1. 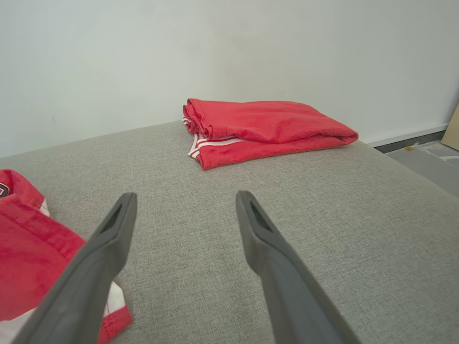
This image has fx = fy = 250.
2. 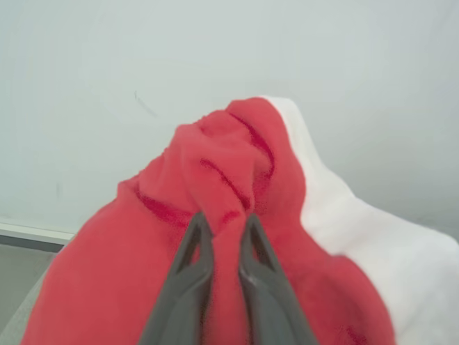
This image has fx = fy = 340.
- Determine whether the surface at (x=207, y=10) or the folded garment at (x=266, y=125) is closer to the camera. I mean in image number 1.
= folded garment at (x=266, y=125)
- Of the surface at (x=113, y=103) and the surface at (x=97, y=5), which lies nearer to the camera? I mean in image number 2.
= surface at (x=97, y=5)
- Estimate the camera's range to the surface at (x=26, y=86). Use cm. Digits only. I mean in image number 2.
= 40.4
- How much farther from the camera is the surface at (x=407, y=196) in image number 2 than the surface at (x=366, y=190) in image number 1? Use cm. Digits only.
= 14.1
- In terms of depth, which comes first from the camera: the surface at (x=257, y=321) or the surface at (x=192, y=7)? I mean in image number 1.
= surface at (x=257, y=321)
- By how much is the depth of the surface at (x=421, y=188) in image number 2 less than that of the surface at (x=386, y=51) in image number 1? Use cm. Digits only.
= 35.6
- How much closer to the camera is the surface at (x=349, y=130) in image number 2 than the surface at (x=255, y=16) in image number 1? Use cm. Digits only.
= 21.8
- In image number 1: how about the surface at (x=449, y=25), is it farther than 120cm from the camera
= No
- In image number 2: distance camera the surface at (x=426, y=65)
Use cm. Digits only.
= 32.8
